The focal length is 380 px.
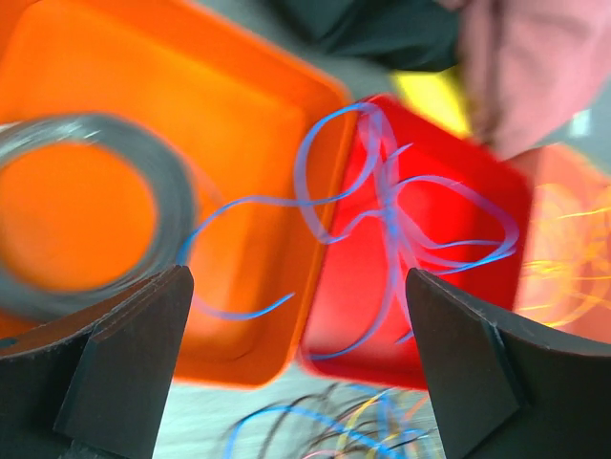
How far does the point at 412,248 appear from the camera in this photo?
323 millimetres

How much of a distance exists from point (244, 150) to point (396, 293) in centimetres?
16.9

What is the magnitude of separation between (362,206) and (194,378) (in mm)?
177

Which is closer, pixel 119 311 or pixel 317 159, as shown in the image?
pixel 119 311

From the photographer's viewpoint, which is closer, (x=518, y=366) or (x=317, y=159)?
(x=518, y=366)

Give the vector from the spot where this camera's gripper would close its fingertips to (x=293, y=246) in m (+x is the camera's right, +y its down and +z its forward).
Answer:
(-0.005, -0.009, 0.100)

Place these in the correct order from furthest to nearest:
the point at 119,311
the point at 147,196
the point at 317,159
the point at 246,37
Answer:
the point at 317,159
the point at 147,196
the point at 246,37
the point at 119,311

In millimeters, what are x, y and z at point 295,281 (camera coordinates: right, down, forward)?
(-7, 31, 231)

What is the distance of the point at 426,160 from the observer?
12.76 inches

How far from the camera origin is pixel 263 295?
25.9 centimetres

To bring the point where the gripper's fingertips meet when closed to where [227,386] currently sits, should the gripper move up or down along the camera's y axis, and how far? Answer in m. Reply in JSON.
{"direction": "down", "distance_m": 0.063}

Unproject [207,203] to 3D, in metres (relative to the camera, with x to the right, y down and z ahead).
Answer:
(-0.065, -0.019, 0.245)

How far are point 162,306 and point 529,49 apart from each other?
272 mm

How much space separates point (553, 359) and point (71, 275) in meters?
0.228

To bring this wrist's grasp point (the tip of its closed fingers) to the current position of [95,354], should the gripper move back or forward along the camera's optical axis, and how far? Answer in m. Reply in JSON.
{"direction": "back", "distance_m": 0.069}

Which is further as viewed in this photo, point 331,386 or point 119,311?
point 331,386

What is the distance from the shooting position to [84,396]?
0.076 meters

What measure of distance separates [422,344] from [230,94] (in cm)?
20.3

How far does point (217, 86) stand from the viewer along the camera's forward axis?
24.8 cm

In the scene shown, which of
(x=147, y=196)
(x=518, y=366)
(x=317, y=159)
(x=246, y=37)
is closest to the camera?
(x=518, y=366)

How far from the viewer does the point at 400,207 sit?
31.6 centimetres

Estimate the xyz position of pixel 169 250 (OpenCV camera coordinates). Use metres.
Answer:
(-0.084, 0.011, 0.228)

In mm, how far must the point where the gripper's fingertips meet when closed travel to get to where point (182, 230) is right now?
113

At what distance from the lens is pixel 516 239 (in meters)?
0.313

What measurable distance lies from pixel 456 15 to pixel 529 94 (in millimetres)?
79

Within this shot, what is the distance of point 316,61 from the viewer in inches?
11.20

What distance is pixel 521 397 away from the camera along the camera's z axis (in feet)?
0.234
